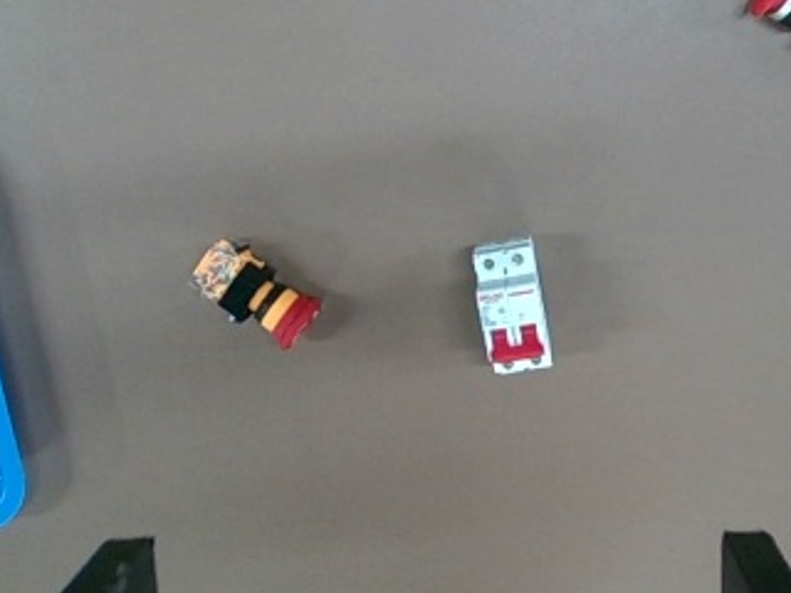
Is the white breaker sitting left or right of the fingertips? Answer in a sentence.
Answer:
For the white breaker, it's right.
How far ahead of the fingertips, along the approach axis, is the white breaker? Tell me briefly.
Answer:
38.4 cm from the fingertips.
